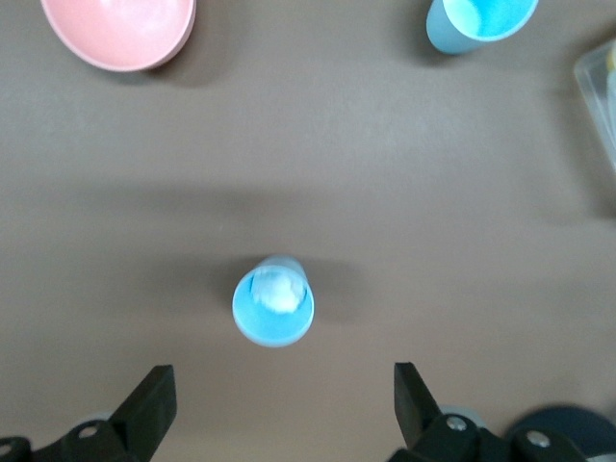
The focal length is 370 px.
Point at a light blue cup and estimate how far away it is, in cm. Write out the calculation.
Location: (474, 23)
Endpoints: (426, 27), (521, 27)
Apparent size = 521 − 426 = 95 px
Real size ≈ 8.6 cm
Distance from the camera = focal length × real size ÷ apparent size = 370 × 8.6 ÷ 95 = 33.5 cm
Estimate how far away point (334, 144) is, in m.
0.393
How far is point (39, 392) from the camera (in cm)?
45.9
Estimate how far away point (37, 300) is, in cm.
43.5
